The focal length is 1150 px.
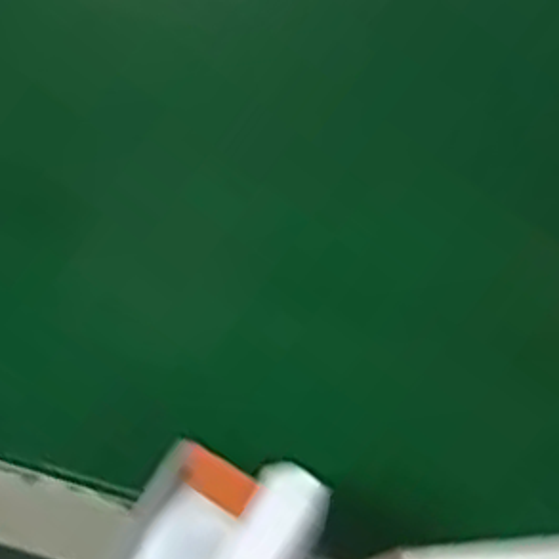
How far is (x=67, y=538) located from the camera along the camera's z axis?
1.861 feet

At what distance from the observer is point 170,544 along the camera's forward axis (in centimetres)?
43.5

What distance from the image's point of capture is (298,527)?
401 millimetres

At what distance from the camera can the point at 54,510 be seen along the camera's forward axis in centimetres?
56.8

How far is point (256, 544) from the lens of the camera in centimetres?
39.7

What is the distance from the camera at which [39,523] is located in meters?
0.567
